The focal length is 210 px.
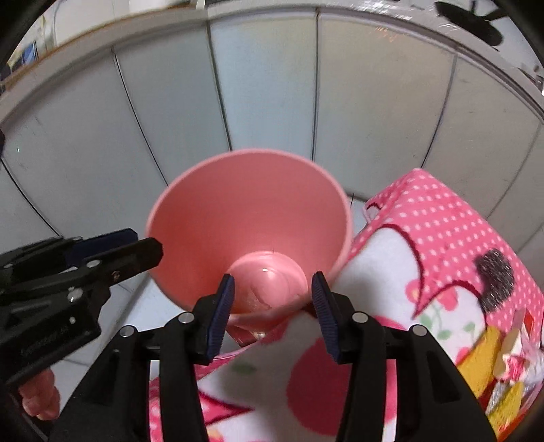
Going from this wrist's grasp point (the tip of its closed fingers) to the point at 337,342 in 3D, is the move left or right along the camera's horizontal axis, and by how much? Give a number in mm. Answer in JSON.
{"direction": "right", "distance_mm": 23}

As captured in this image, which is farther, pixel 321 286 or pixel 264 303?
pixel 264 303

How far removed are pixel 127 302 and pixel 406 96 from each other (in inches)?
43.45

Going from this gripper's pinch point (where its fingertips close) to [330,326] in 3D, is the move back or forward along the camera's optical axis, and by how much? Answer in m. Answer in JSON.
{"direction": "back", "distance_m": 0.051}

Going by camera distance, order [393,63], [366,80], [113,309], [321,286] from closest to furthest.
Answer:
[321,286] < [393,63] < [366,80] < [113,309]

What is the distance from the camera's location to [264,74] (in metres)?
0.564

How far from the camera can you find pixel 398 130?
51.5 centimetres

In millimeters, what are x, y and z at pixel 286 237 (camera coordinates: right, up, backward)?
(24, -24, -372)

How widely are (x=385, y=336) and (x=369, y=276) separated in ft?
0.333

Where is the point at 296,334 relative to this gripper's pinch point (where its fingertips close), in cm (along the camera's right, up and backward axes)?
(1.6, -4.4, -0.8)

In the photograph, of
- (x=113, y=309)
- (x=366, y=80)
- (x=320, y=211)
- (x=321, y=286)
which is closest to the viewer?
(x=321, y=286)

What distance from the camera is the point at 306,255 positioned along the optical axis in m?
0.364

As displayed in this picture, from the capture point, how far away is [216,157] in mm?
268

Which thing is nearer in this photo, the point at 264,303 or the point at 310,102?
the point at 264,303

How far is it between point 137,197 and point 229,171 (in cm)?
42.2

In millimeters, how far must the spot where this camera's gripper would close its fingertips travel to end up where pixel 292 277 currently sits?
284

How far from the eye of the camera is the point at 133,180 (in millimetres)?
495

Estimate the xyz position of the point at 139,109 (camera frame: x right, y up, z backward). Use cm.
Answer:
(-36.3, 31.1, -41.9)

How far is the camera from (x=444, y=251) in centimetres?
17.0

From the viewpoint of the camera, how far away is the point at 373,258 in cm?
17.1

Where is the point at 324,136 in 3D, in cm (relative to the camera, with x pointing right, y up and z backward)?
(18.0, 30.4, -66.5)

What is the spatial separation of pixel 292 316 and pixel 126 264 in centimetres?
11.8

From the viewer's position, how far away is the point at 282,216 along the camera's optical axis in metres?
0.337

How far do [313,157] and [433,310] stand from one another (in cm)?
70.2

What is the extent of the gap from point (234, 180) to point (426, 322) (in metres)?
0.295

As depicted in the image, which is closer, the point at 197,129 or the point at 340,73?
the point at 340,73

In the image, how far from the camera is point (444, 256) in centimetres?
16.7
